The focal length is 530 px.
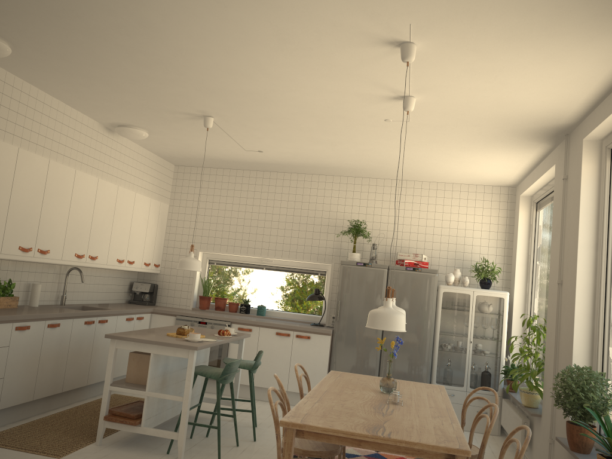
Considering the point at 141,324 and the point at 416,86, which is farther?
the point at 141,324

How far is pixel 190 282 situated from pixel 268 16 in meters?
4.84

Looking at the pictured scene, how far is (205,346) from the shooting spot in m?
4.23

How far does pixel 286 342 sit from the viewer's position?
6.30m

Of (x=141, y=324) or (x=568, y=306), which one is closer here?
(x=568, y=306)

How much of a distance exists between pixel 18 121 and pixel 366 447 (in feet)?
12.8

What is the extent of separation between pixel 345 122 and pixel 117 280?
12.7 ft

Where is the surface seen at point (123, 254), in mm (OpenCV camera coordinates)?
(-2180, 343, 6329)

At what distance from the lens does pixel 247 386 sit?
6378 millimetres

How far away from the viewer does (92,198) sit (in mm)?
5641

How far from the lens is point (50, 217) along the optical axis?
501cm

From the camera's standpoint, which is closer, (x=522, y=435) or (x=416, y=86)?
(x=416, y=86)

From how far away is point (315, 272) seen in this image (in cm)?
709

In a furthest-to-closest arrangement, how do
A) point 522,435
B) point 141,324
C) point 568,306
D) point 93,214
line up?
point 141,324
point 93,214
point 522,435
point 568,306

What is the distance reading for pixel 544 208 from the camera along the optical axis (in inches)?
229

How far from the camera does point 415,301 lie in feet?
20.1

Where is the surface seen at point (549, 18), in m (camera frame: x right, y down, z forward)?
(1.25, -1.06, 2.71)

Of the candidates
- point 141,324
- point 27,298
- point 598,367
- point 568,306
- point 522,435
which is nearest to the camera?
point 598,367

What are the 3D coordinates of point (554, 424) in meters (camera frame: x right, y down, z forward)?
(1.96, 1.57, 4.17)

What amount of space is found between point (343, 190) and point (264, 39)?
3.83m

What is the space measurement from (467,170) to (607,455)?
3.62 metres

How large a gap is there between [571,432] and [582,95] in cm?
225

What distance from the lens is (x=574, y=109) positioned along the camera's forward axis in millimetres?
3887
